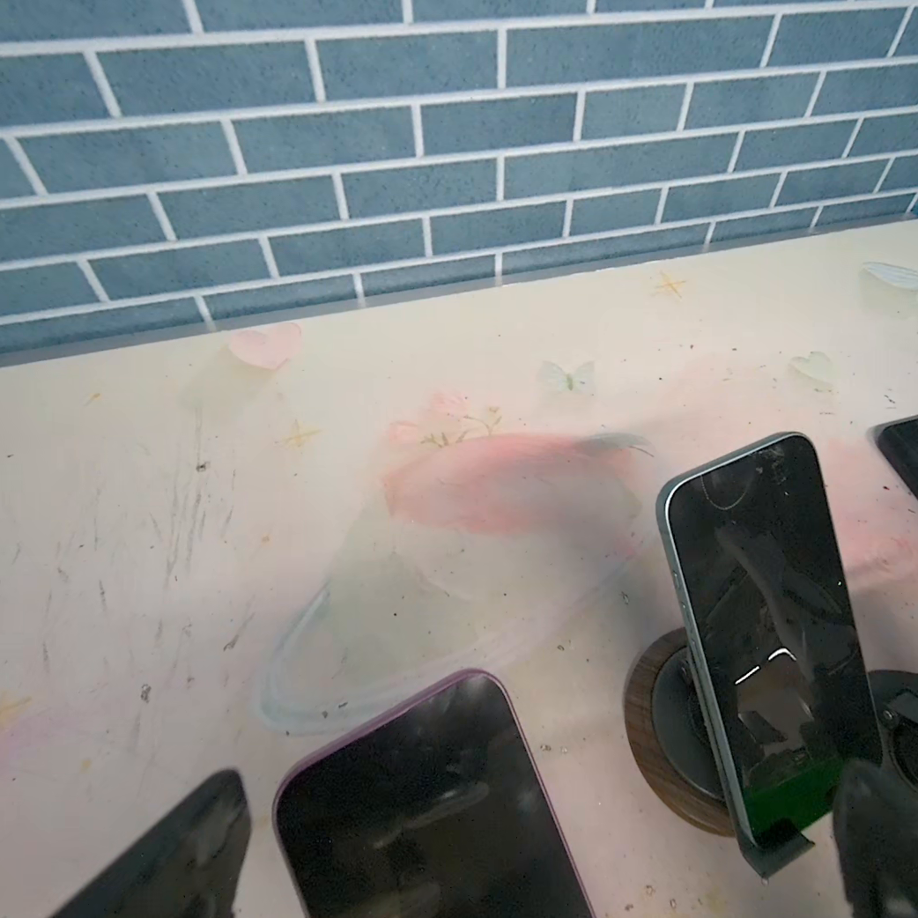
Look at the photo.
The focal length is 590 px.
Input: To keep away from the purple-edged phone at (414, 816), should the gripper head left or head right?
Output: right
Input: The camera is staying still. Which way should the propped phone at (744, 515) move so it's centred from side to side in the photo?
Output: left
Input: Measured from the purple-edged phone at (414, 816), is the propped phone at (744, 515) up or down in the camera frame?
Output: up
